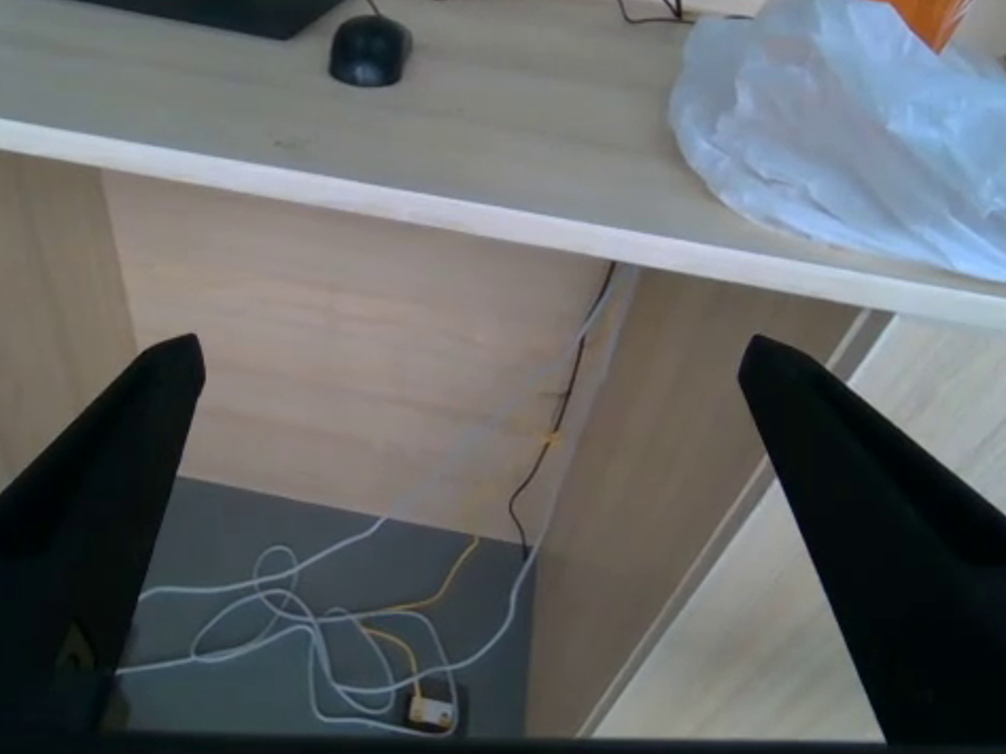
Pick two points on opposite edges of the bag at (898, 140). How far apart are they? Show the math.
Real size ≈ 9.8 cm
Endpoints: (874, 251), (920, 44)
Apparent size = sqrt((920 - 874)^2 + (251 - 44)^2) = 212 px
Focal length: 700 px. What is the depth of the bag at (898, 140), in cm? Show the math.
Depth = focal length * real size / apparent size = 700 * 9.8 / 212 = 32.4 cm
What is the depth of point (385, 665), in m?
1.125
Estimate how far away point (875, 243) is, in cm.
36.5
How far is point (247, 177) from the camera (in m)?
0.373
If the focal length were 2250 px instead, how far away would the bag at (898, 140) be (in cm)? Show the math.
Depth = focal length * real size / apparent size = 2250 * 9.8 / 212 = 104.0 cm
